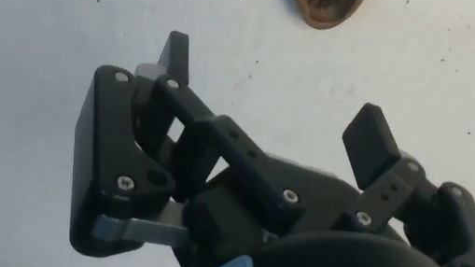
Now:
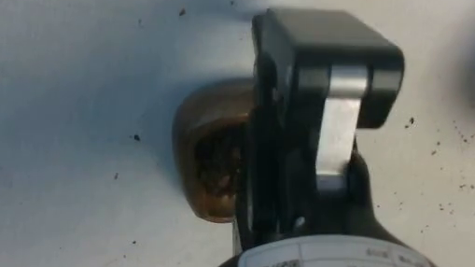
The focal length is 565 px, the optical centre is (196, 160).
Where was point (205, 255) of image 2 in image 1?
[311, 79]
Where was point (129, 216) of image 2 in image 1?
[253, 34]
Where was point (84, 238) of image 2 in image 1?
[221, 55]
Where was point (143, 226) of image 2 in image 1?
[263, 45]
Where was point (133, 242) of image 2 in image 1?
[256, 62]
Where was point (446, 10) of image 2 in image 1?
out of view
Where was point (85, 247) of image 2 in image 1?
[222, 65]
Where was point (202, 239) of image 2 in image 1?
[308, 61]
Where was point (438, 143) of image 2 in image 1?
out of view
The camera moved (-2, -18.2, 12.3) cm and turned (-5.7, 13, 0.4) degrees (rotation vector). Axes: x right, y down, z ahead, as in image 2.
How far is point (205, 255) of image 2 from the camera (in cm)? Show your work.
In image 1: (311, 79)
Lens distortion: small
With the camera's turn undone = (311, 79) rotated by (5.7, -13, -0.4) degrees = (181, 22)
Shift in y = 22 - 255 = -233 px
Pixels from centre = 22 - 160 = -138 px
Depth = (focal length * move down - pixels from centre * move ahead) / shift = (565 * (-18.2) - (-138) * 12.3) / (-233) = (-10283 - (-1697.4)) / (-233) = -8585.6 / (-233) = 36.8 cm
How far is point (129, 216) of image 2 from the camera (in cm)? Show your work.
In image 1: (253, 34)
Lens distortion: small
With the camera's turn undone = (253, 34) rotated by (5.7, -13, -0.4) degrees = (123, -27)
Shift in y = -27 - 216 = -243 px
Pixels from centre = -27 - 160 = -187 px
Depth = (focal length * move down - pixels from centre * move ahead) / shift = (565 * (-18.2) - (-187) * 12.3) / (-243) = (-10283 - (-2300.1)) / (-243) = -7982.9 / (-243) = 32.9 cm
